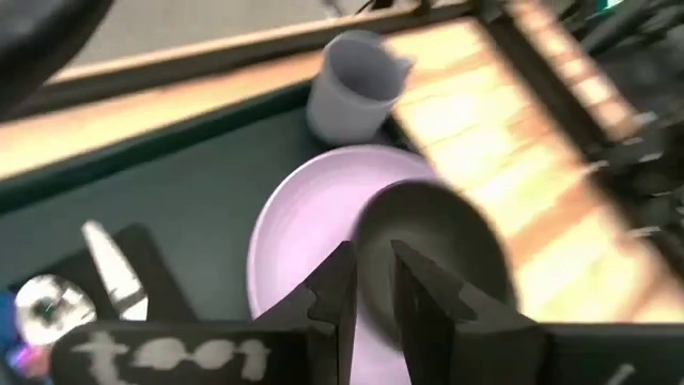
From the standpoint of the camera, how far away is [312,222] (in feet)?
1.102

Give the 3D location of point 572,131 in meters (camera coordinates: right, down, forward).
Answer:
(0.337, -0.097, 0.508)

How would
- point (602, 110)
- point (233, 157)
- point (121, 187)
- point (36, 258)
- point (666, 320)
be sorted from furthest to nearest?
point (602, 110) > point (666, 320) > point (233, 157) > point (121, 187) > point (36, 258)

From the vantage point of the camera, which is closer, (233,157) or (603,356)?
(603,356)

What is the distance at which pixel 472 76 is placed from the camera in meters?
0.493

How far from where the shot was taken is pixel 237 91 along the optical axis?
1.235 feet

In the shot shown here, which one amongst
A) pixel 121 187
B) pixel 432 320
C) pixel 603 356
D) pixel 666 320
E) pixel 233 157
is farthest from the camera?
pixel 666 320

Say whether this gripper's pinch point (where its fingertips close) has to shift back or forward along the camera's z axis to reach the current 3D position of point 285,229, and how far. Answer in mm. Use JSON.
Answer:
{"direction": "forward", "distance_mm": 213}

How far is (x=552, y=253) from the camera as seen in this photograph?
1.354 feet

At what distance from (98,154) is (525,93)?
0.540 meters

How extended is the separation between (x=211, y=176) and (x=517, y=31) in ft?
1.688

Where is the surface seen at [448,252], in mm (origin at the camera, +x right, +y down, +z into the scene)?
(96, 52, 322)

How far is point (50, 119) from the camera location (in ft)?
1.021

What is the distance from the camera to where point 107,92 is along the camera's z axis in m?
0.327

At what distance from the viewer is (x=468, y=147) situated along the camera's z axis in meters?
0.441

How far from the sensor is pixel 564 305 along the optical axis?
390 mm

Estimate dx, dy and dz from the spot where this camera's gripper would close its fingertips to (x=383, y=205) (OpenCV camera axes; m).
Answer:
(0.023, -0.011, 0.190)

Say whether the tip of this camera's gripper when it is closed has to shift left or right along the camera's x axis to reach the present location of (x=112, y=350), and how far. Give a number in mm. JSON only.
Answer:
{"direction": "left", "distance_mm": 34}

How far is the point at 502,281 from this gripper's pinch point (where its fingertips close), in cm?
21.8

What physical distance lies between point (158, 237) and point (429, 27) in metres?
0.457

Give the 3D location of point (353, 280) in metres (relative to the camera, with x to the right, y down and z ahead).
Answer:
(0.002, 0.019, 0.079)

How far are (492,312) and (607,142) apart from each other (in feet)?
1.884

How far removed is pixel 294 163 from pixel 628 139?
487 mm

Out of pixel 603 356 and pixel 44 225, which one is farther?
pixel 44 225

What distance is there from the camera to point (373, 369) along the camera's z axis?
0.960ft

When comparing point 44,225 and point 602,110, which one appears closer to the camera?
point 44,225

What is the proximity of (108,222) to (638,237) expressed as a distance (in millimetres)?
623
